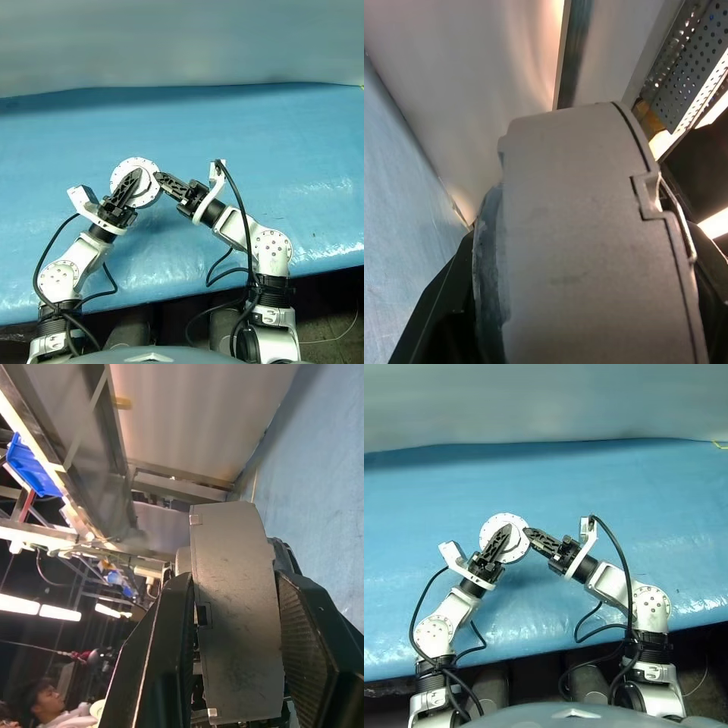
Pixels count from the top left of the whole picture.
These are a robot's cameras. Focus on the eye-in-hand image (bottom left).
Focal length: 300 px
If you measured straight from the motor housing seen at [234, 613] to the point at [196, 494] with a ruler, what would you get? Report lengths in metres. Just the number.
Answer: 1.063
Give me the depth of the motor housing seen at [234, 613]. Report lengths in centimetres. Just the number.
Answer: 8.9
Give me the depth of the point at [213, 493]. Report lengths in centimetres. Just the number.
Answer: 112.1
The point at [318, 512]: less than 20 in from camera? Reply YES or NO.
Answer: YES.
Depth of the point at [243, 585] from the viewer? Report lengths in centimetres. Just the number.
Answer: 9.1
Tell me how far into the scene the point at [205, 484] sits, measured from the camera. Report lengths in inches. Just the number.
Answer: 42.9
